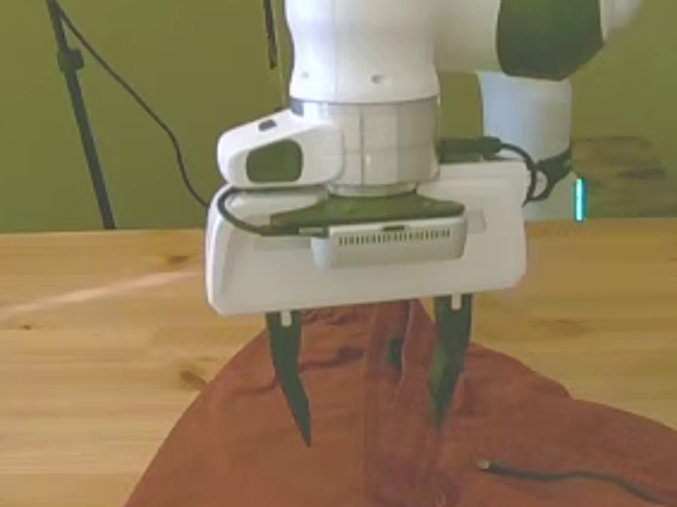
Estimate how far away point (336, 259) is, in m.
0.559
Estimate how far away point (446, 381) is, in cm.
61.2
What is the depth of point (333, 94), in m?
0.508
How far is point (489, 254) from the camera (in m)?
0.580
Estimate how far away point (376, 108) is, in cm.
50.8
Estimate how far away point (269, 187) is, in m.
0.528
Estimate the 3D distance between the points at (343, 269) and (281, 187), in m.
0.065
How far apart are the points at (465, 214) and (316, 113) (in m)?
0.114
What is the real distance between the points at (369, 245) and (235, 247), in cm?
7.9
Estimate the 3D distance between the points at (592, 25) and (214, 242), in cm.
25.3
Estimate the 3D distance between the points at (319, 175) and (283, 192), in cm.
2.4
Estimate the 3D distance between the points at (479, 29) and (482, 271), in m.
0.145
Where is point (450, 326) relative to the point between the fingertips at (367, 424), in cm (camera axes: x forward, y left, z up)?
-2.4, -5.4, 6.6
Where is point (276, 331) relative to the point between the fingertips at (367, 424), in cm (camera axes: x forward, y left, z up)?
-4.9, 5.5, 6.4
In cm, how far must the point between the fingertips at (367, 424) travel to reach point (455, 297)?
10.6
